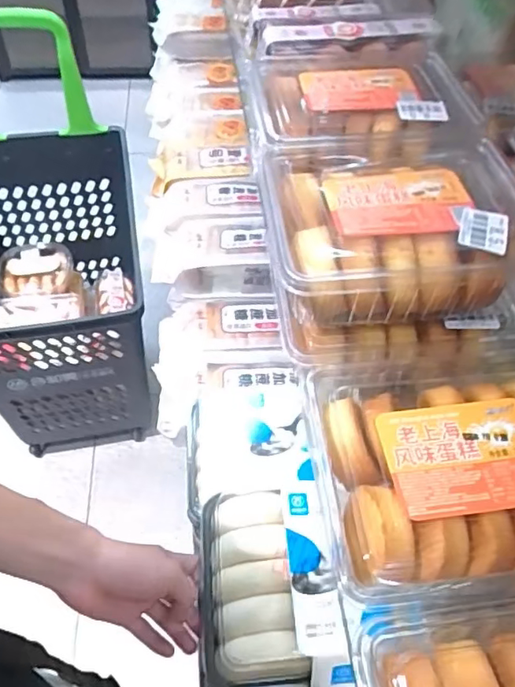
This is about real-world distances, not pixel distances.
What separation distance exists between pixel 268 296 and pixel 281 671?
23.07 inches

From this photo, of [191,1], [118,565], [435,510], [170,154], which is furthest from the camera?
[191,1]

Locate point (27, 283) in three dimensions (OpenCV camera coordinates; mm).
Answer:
(-533, -140, 1271)

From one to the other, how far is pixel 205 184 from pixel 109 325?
1.047 ft

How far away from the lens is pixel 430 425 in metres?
0.347

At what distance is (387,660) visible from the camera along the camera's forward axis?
0.264 m

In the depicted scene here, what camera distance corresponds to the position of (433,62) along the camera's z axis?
57.2 cm

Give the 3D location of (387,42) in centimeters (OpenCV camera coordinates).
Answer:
(14.2, -32.7, 58.9)

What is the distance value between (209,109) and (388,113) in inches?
31.98

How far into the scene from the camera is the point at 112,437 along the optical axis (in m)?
1.410

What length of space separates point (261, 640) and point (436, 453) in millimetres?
204

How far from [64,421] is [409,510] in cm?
111.3

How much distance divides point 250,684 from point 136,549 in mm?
128

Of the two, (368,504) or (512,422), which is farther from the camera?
(512,422)

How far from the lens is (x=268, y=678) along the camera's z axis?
0.407 meters

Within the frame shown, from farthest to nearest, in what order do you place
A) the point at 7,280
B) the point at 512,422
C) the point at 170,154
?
the point at 7,280 → the point at 170,154 → the point at 512,422

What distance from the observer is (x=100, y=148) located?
4.157ft

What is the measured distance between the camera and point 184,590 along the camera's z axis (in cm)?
42.1

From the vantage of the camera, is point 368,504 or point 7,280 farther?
point 7,280

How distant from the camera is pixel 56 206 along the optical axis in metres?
1.320

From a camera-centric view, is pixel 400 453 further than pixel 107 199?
No

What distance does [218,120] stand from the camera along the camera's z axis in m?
1.169

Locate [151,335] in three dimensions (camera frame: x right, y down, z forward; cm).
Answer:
(-34.7, -2.8, 179.8)
